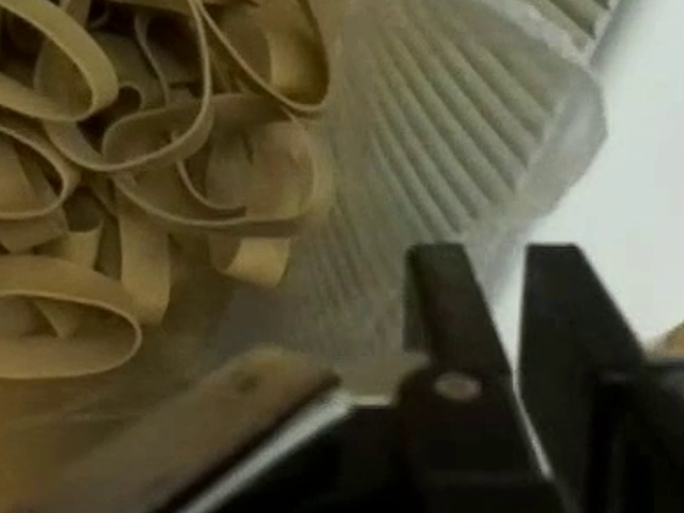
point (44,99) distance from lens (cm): 25.3
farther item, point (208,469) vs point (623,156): point (623,156)
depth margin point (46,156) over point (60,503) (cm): 15.7
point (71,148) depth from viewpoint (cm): 26.3
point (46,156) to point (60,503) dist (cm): 16.7
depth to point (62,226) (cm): 28.1
